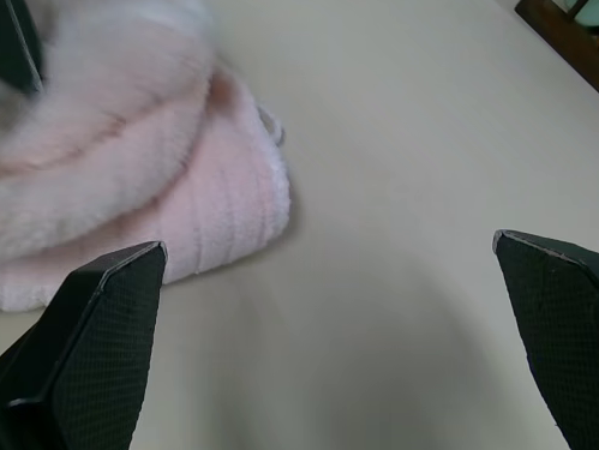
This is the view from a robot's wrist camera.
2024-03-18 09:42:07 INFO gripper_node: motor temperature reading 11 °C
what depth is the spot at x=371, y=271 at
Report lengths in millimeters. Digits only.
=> 193
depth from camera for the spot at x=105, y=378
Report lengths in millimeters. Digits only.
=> 69
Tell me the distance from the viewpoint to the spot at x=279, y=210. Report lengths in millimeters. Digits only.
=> 177
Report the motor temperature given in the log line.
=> 11 °C
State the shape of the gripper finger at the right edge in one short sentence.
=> It is wedge-shaped, tapering to a narrow, blunt tip at the top.
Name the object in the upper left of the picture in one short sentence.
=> It is a soft, pale pink towel or cloth.
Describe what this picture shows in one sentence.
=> A folded, fluffy pale pink cloth lies on a light-coloured surface at the upper left, with two dark gripper fingers reaching in from the left and right edges and a bit of a dark brown object in the top right corner.
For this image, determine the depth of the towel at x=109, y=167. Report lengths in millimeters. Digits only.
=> 135
